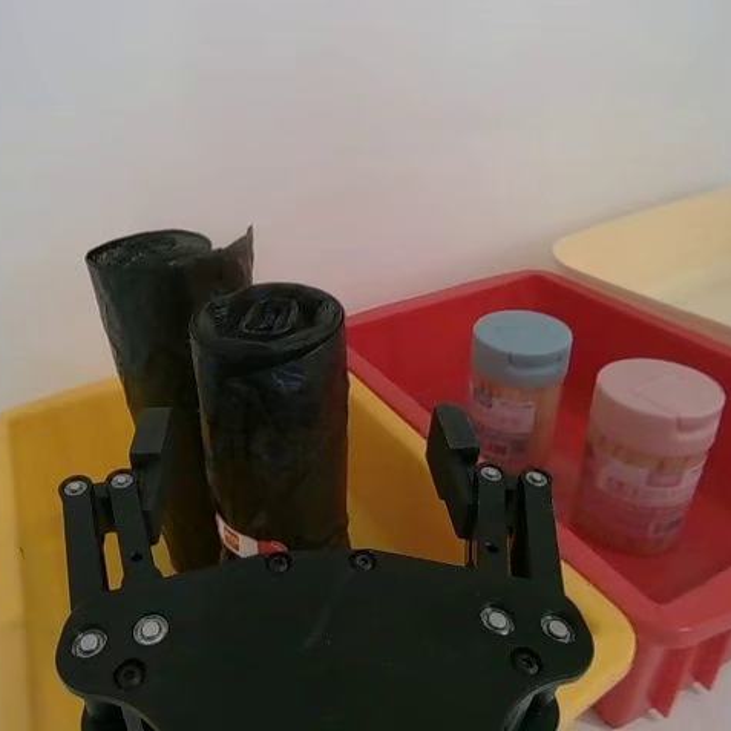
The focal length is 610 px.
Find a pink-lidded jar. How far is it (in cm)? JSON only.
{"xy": [655, 416], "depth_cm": 23.1}
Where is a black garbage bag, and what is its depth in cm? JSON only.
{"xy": [270, 340], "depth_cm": 14.7}
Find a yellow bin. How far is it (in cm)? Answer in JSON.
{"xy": [45, 440], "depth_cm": 29.2}
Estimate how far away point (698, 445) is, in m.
0.234
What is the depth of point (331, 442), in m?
0.166
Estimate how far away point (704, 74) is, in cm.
46.2
